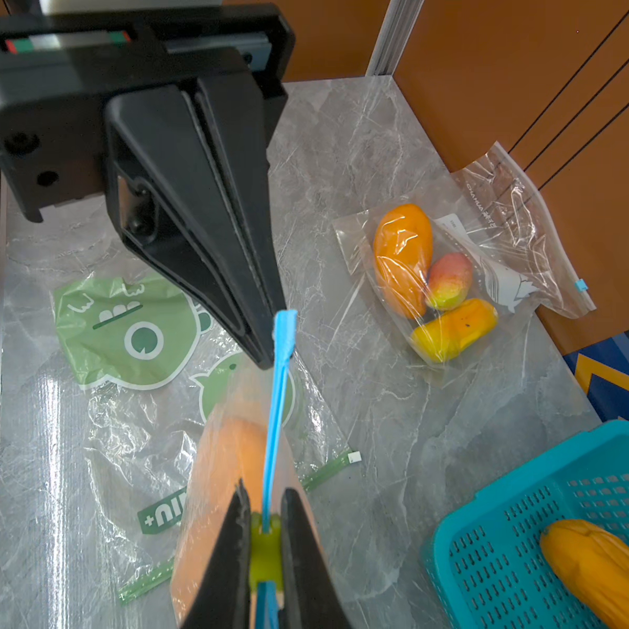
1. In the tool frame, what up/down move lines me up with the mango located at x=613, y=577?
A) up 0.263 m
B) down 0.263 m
B
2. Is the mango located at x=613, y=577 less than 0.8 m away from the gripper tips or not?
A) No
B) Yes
B
